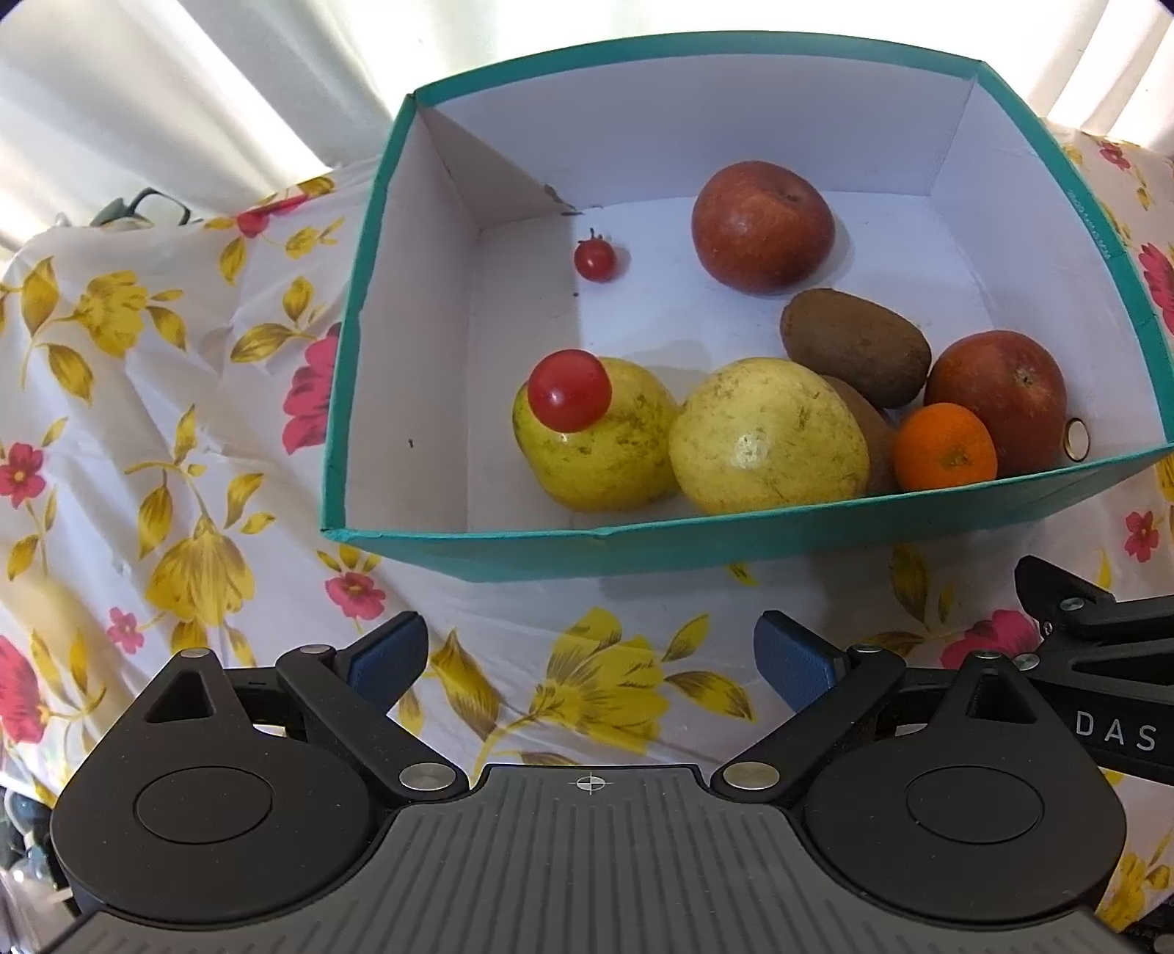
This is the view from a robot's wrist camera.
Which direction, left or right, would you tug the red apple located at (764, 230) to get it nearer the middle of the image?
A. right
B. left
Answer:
B
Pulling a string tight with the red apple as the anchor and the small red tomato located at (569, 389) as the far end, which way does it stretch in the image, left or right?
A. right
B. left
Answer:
B
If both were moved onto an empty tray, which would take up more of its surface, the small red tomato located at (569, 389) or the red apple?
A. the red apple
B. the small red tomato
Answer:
A
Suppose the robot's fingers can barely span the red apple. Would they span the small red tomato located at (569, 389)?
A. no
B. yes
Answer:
B
